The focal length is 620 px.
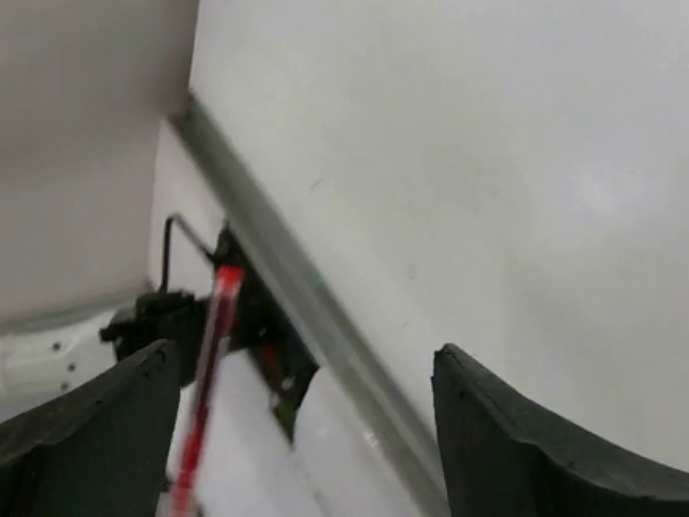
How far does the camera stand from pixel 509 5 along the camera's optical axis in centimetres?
32.4

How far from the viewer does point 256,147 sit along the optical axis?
58.1 cm

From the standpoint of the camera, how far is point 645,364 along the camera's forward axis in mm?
293

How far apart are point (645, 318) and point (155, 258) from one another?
0.71 meters

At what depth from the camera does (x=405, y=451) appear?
0.47 metres

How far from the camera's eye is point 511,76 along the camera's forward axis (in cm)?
33.1

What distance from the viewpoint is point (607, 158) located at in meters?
0.29

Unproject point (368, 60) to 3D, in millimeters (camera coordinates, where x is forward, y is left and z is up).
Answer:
(425, -16, 134)

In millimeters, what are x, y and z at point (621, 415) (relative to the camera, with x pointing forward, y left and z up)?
(307, -137, -78)

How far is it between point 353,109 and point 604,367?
0.24 metres

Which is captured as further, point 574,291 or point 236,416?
point 236,416

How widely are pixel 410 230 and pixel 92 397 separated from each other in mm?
329

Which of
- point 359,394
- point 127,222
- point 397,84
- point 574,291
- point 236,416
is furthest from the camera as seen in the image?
point 127,222

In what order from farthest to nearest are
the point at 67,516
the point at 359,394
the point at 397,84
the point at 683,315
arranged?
the point at 359,394
the point at 397,84
the point at 683,315
the point at 67,516

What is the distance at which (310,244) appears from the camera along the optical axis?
20.80 inches

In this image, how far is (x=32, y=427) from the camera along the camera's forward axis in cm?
8.9

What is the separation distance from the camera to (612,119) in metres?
0.29

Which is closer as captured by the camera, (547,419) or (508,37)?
(547,419)

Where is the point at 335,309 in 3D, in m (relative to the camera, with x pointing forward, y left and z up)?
(0.513, 0.008, -0.042)

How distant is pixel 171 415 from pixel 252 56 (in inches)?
18.57

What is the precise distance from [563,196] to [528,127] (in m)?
0.04

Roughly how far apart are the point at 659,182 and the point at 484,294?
0.409 feet

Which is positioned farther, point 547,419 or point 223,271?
point 223,271
